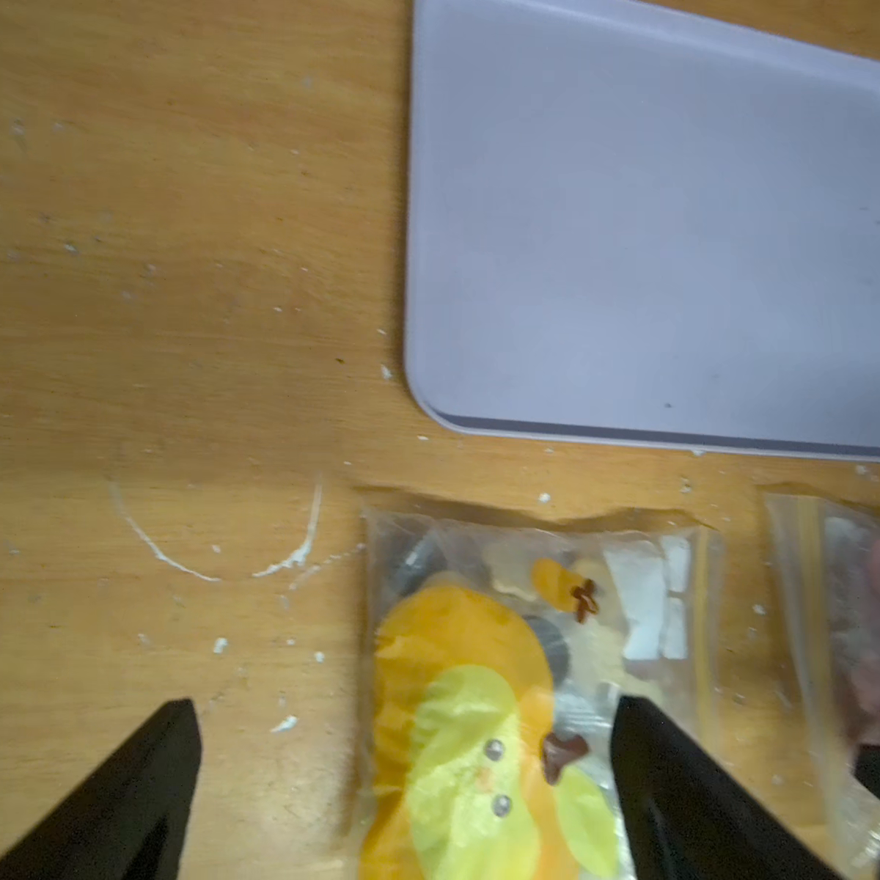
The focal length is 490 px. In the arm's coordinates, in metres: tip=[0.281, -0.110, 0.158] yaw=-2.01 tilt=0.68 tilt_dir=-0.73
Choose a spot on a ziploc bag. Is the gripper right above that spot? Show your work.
Ziploc bag: at (522, 625)
Where the gripper would land: (325, 613)
Error right in the picture ≈ 0.080 m
Error up in the picture ≈ -0.001 m
Picture right, in the arm's axes = (cos(yaw), sin(yaw)) = (cos(-2.01), sin(-2.01)) = (-0.425, -0.905)
Picture up, in the arm's axes = (-sin(yaw), cos(yaw)) = (0.905, -0.425)
Move = error right × picture right + error up × picture up = 0.080 × (-0.425, -0.905) + (-0.001) × (0.905, -0.425) = (-0.035, -0.072) m
Goal = tip + move = (0.281, -0.110) + (-0.035, -0.072) = (0.246, -0.182) m
Distance to move = √((-0.035)² + (-0.072)²) = 0.080 m
Lined up (within 0.02 m)? 0.080 ≥ 0.02, so no
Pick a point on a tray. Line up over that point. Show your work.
Tray: at (683, 264)
Where the gripper would land: (325, 613)
Error right in the picture ≈ 0.216 m
Error up in the picture ≈ 0.190 m
Picture right, in the arm's axes = (cos(yaw), sin(yaw)) = (cos(-2.01), sin(-2.01)) = (-0.425, -0.905)
Picture up, in the arm's axes = (-sin(yaw), cos(yaw)) = (0.905, -0.425)
Move = error right × picture right + error up × picture up = 0.216 × (-0.425, -0.905) + 0.190 × (0.905, -0.425) = (0.080, -0.276) m
Goal = tip + move = (0.281, -0.110) + (0.080, -0.276) = (0.361, -0.386) m
Distance to move = √(0.080² + (-0.276)²) = 0.287 m
Lined up to begin with (within 0.02 m)? 0.287 ≥ 0.02, so no
